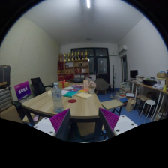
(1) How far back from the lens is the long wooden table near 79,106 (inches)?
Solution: ~21.0 inches
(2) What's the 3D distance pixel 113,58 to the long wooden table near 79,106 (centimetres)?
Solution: ~408.9 centimetres
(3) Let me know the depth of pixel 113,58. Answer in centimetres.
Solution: ~366.2 centimetres
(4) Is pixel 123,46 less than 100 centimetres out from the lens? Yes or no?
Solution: No
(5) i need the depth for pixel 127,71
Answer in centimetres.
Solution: ~278.2 centimetres
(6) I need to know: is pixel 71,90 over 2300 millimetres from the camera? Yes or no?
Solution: No
